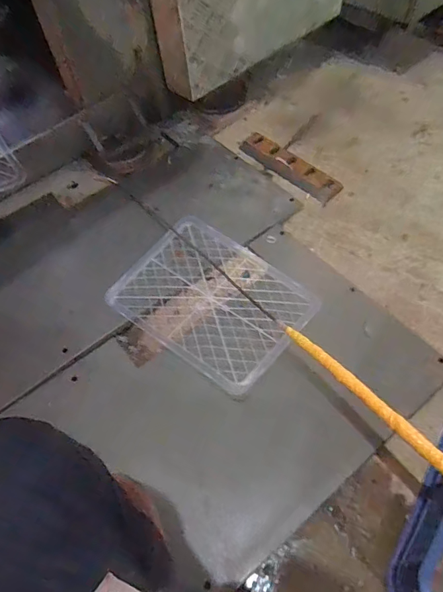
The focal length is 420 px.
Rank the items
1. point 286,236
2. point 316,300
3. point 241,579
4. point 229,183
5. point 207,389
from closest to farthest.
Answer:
point 241,579
point 207,389
point 316,300
point 286,236
point 229,183

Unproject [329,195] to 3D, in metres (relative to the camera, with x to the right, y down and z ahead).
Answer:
(0.297, -0.275, 1.166)

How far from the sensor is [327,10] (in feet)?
4.515

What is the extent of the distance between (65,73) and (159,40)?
0.269 m

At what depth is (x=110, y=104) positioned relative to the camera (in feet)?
3.995

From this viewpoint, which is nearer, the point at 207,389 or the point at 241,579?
the point at 241,579

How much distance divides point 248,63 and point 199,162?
33.6 centimetres

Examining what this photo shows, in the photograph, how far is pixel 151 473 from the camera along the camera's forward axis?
0.775 metres

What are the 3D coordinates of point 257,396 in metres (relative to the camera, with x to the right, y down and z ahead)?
(0.069, 0.192, 0.815)

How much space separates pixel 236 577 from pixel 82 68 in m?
1.231

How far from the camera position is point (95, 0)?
1.058 metres

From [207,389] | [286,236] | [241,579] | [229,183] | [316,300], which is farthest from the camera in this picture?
[229,183]

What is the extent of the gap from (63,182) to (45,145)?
114 millimetres

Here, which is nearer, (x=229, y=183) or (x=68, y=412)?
(x=68, y=412)

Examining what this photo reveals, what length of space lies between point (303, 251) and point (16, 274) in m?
0.710

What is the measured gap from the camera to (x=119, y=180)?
47.04 inches

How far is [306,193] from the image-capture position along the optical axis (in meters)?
1.165

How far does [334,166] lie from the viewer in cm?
124.2

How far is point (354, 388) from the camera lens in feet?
2.202

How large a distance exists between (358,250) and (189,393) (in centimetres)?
54.2

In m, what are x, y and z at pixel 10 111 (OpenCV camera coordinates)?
(-0.586, -0.513, 1.182)

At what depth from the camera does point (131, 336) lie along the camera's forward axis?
0.956 m

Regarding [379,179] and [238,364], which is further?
[379,179]
